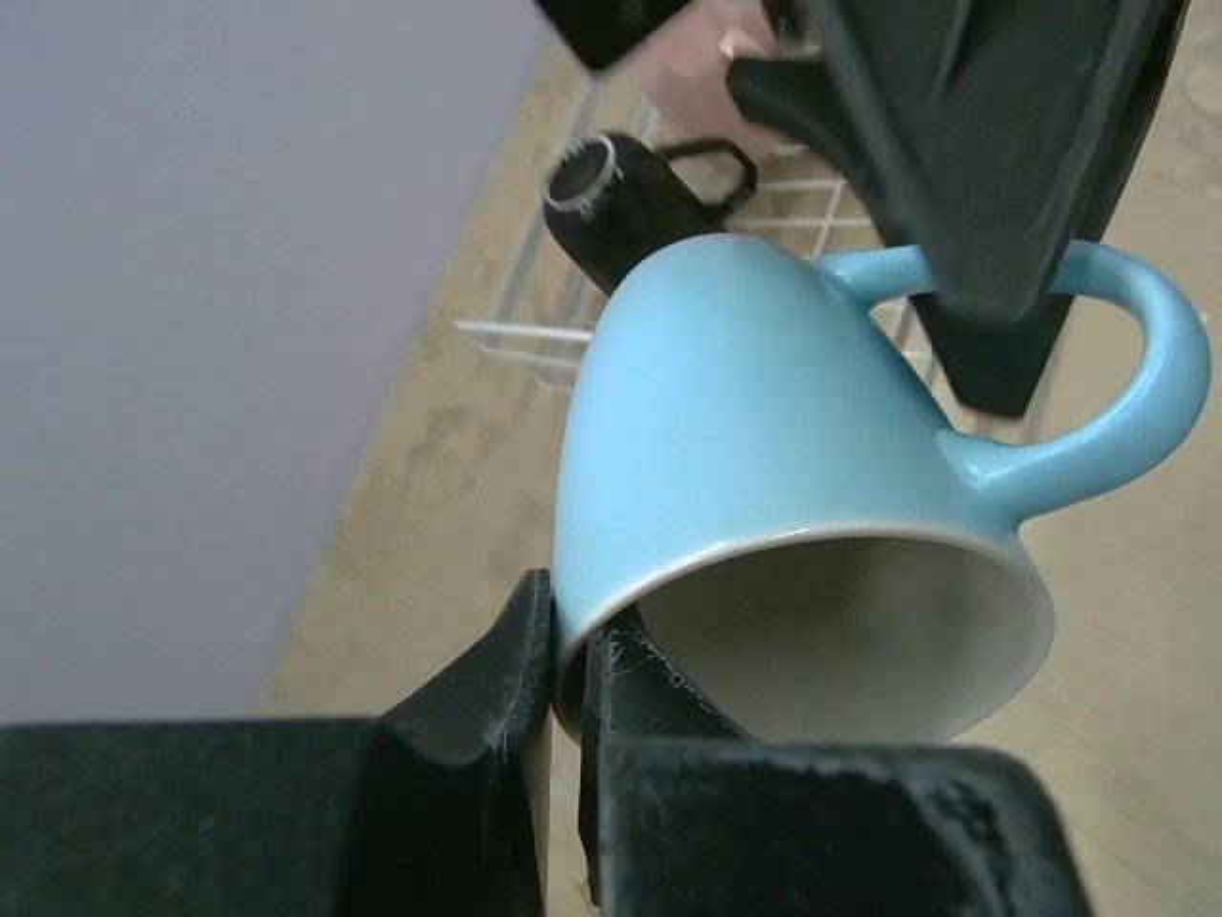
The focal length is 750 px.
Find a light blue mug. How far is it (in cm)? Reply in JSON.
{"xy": [770, 488], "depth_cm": 10.5}
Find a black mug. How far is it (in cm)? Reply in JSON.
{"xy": [617, 205], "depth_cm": 39.3}
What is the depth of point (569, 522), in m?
0.128
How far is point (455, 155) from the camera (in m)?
0.717
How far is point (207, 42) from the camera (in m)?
0.548
